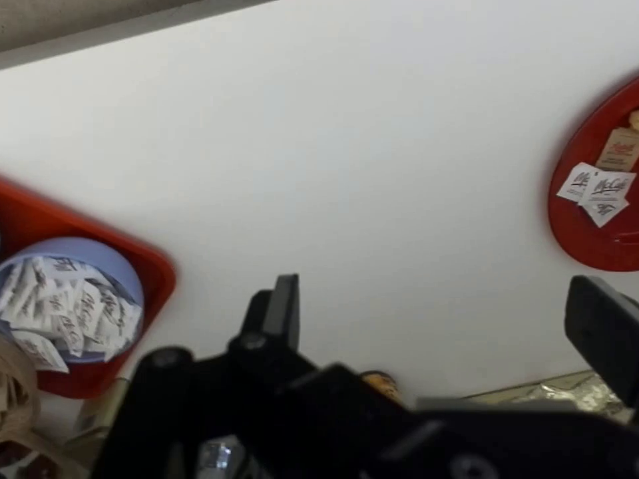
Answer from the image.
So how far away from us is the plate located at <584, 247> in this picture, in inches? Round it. 23 inches
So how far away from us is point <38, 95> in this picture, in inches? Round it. 18 inches
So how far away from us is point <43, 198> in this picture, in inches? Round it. 21 inches
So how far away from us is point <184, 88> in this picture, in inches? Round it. 18 inches
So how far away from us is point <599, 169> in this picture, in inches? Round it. 21 inches
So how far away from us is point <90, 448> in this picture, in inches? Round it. 25 inches
